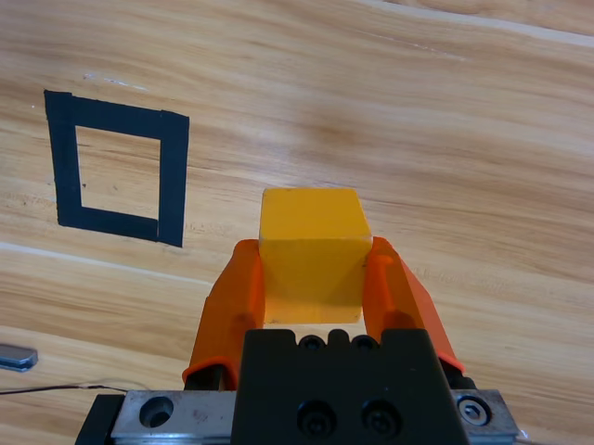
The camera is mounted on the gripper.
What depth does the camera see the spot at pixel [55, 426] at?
around 39.1 centimeters

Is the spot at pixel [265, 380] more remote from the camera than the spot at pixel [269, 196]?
no

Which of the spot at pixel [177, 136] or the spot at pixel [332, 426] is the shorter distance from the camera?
the spot at pixel [332, 426]

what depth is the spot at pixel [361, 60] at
around 22.5 centimeters

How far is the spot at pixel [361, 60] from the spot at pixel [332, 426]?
around 21.6 centimeters

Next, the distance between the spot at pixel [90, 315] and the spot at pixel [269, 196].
around 26.4 centimeters

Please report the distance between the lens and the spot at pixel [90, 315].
around 32.5 centimeters

